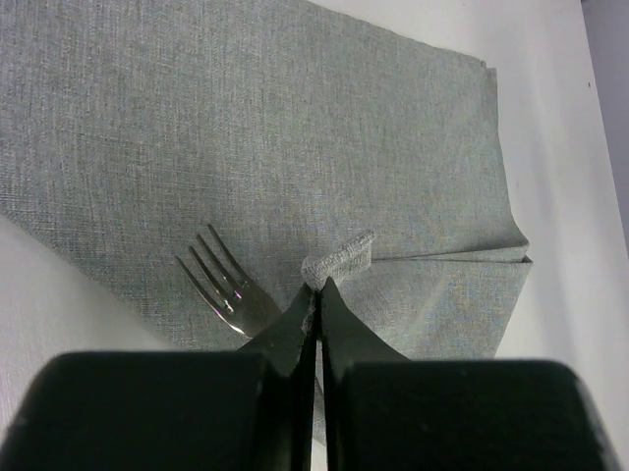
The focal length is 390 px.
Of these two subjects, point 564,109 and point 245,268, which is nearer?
point 245,268

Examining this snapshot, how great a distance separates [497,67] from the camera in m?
0.379

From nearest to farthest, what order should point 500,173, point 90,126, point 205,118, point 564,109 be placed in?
point 90,126 < point 205,118 < point 500,173 < point 564,109

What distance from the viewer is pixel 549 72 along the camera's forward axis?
0.458 metres

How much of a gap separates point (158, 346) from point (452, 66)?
0.313 metres

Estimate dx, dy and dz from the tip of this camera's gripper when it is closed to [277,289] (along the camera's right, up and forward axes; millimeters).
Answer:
(-20, -8, 48)

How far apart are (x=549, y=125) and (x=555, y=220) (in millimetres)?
113

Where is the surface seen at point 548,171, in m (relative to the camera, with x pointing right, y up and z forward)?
(0.252, 0.073, 0.421)

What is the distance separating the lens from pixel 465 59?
1.120 feet

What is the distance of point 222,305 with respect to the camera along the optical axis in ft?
0.593

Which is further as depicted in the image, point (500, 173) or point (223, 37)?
point (500, 173)

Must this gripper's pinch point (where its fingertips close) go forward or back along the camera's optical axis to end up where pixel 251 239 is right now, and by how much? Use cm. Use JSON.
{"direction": "forward", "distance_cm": 4.4}

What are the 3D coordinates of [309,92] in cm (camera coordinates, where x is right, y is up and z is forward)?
(-0.7, 8.7, 23.0)

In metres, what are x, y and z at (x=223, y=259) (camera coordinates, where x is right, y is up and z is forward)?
(-0.046, -0.011, 0.183)

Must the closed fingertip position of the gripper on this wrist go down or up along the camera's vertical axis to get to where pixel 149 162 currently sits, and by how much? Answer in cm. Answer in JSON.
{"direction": "up", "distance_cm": 5.2}

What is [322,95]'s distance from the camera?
0.236 meters

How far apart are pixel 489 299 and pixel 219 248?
0.223 metres

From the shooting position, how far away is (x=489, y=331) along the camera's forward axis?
0.300 metres

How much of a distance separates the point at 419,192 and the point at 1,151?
9.23 inches

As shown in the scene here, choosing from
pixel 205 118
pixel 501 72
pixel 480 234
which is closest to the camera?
pixel 205 118

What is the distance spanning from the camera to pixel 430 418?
0.031 m

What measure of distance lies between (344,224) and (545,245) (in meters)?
0.273

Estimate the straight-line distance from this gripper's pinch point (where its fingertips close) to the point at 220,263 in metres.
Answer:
0.056

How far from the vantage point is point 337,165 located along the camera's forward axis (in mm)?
234

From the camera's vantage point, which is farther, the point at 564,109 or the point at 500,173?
the point at 564,109

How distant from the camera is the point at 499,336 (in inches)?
12.08

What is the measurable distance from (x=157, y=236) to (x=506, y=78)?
37.7 centimetres
